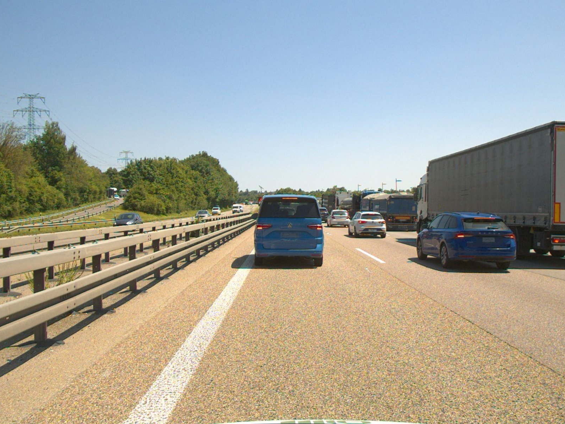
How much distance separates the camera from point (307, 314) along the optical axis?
852 centimetres

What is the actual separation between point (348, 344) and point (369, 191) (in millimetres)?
50256

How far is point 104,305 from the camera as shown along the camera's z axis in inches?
369

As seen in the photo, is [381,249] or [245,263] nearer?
[245,263]

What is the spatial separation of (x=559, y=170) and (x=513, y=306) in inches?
314

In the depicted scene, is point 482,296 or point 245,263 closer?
point 482,296

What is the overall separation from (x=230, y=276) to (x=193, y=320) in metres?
5.24

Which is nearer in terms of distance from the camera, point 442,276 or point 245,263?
point 442,276

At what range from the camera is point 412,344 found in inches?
262

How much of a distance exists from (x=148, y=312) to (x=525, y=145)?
1377 cm

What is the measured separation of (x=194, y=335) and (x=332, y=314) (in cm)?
225

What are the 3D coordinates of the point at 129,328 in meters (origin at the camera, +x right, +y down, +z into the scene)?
(-2.02, 1.46, 7.57)

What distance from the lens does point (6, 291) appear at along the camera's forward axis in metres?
11.5

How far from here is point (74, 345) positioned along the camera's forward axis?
21.9ft

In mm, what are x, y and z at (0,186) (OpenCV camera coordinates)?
(-38641, -3303, 79178)

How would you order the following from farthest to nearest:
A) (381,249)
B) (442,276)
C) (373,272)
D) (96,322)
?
(381,249) → (373,272) → (442,276) → (96,322)

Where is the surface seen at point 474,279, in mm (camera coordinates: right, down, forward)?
(4401, 1466, 12965)

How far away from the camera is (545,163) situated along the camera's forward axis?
16531mm

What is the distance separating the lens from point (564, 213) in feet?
52.1

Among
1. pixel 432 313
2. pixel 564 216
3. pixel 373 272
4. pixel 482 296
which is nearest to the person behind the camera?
pixel 432 313

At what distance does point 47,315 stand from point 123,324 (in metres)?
2.10

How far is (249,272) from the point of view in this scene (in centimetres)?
1424

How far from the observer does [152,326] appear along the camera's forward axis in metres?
7.65
